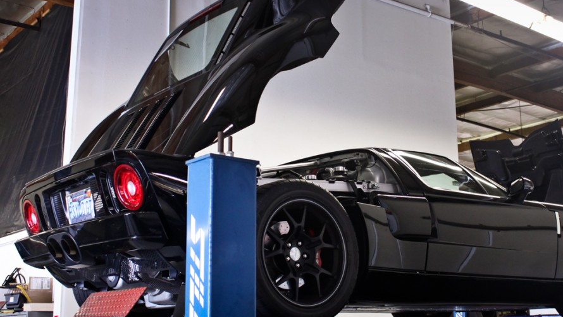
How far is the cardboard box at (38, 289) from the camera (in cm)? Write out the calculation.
Edge pixels: (40, 276), (40, 303)
Real size: about 22.4 cm
Size in pixels = 303 - 276 = 27 px
Focal length: about 640 px
Distance = focal length * real size / size in pixels = 640 * 22.4 / 27 = 531.0 cm
